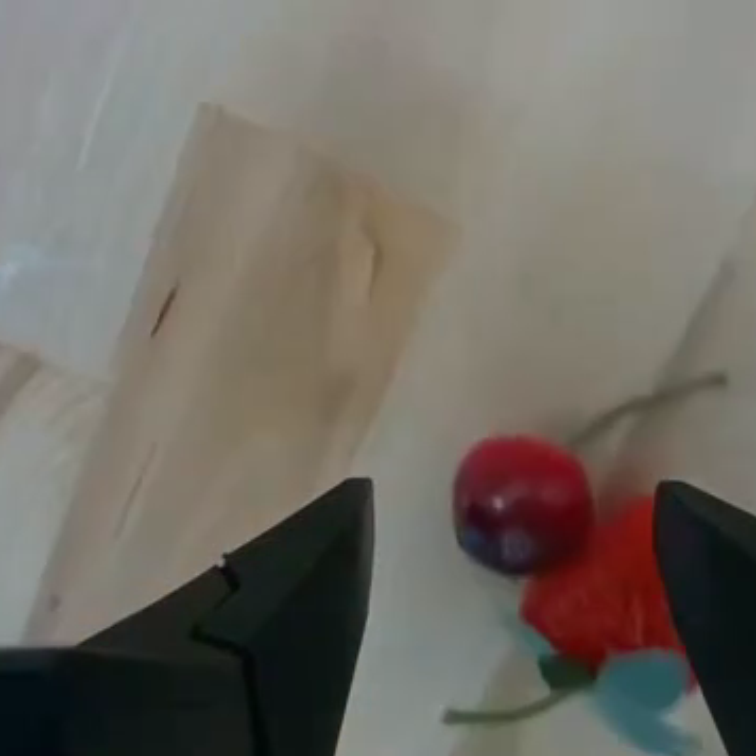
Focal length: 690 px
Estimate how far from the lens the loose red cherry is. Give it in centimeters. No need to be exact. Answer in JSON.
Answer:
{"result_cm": 11}
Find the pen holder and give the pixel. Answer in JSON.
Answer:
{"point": null}
